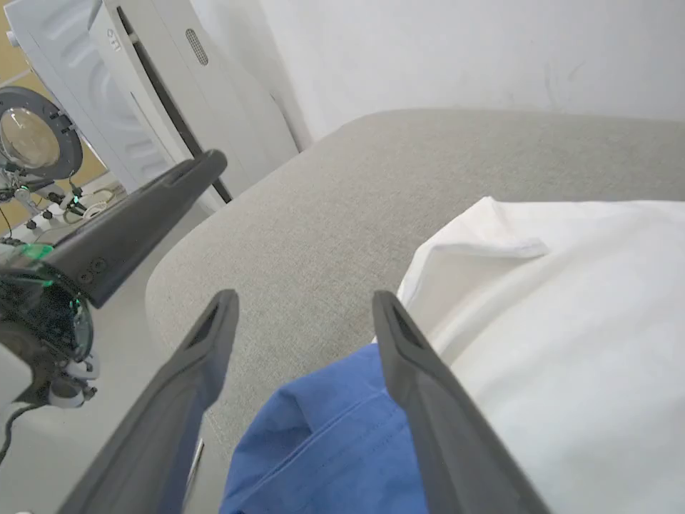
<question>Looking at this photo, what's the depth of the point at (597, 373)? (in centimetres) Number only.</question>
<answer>18.0</answer>
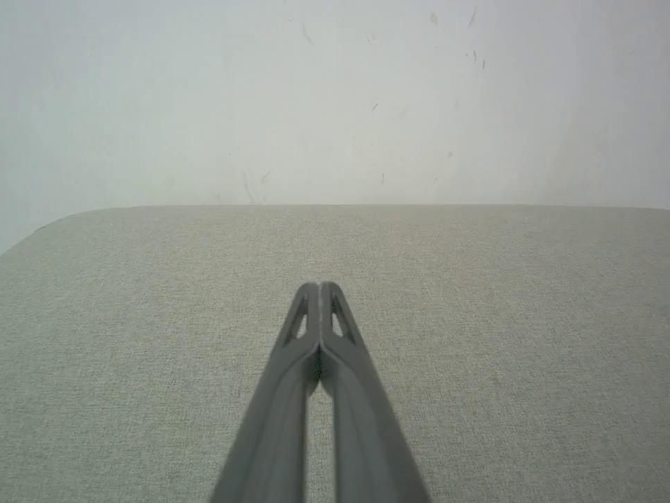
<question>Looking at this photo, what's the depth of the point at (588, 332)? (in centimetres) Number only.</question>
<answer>28.0</answer>
